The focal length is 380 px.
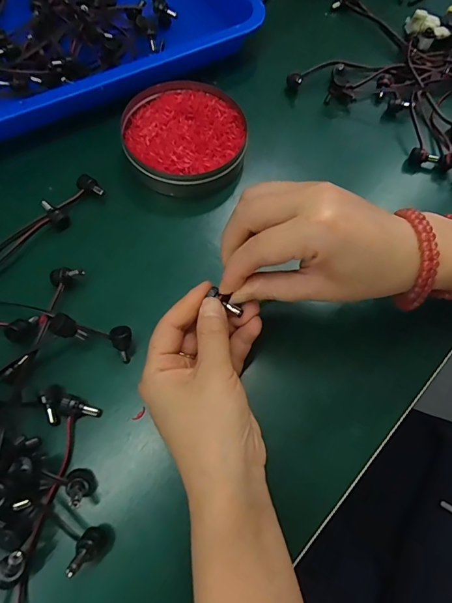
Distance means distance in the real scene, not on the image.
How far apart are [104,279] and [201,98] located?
0.592 ft

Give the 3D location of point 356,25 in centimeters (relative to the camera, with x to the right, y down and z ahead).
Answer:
(14.3, -30.2, 42.0)

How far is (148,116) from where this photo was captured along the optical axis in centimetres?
32.1

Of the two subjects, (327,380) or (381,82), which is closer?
(327,380)

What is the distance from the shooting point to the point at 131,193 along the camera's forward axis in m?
0.305

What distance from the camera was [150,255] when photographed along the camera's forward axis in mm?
289

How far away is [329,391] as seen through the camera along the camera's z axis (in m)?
0.259

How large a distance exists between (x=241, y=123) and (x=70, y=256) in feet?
0.575

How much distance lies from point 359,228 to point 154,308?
0.497 feet

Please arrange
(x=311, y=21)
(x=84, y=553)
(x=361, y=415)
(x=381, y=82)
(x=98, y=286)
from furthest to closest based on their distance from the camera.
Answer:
(x=311, y=21), (x=381, y=82), (x=98, y=286), (x=361, y=415), (x=84, y=553)

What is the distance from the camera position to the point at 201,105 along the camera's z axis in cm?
32.8

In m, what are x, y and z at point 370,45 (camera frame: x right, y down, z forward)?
(0.158, -0.281, 0.421)

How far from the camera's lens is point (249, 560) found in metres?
0.173

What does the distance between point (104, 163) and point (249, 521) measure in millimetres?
275

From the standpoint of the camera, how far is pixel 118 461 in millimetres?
228

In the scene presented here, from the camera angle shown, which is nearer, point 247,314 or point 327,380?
point 247,314

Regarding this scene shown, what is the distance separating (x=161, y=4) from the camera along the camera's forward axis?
0.367 metres

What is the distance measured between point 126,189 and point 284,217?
16.5cm

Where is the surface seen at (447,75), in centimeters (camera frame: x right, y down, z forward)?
(21.2, -21.7, 36.9)

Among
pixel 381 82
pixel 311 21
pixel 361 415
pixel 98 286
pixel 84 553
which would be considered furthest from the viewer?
pixel 311 21

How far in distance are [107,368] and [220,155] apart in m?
0.184

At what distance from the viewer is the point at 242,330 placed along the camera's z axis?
22.9cm

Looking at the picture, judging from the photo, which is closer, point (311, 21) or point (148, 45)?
point (148, 45)
